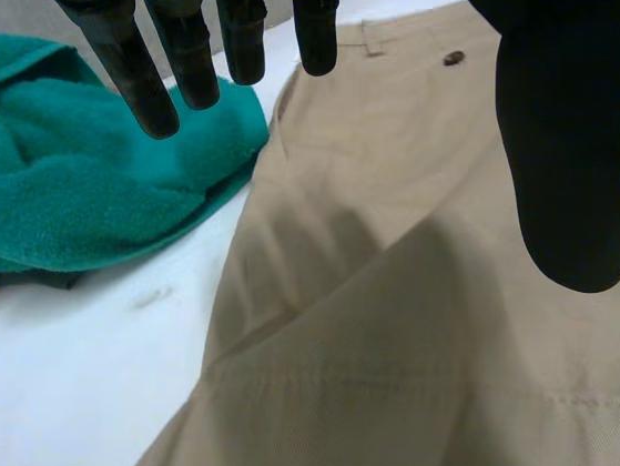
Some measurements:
Estimate depth: pixel x=80, y=226.
Its depth is about 26.4 centimetres.
Identify whichever of pixel x=380, y=120 and pixel x=214, y=256 lies farther from the camera.
Pixel x=380, y=120, by depth.
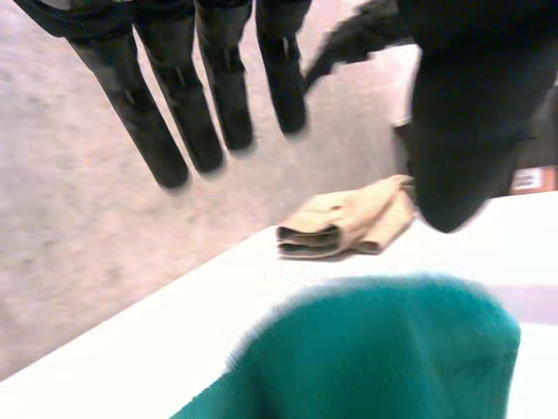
Estimate depth: pixel x=17, y=52.
Its depth is about 56.3 centimetres.
Identify whichever of pixel x=278, y=299 and pixel x=310, y=52 lies farther from the camera.
Pixel x=310, y=52, by depth.
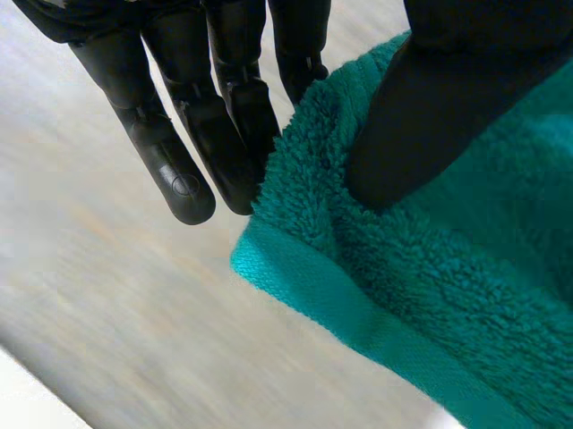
Estimate depth: pixel x=122, y=158.
Its depth is about 54.7 centimetres.
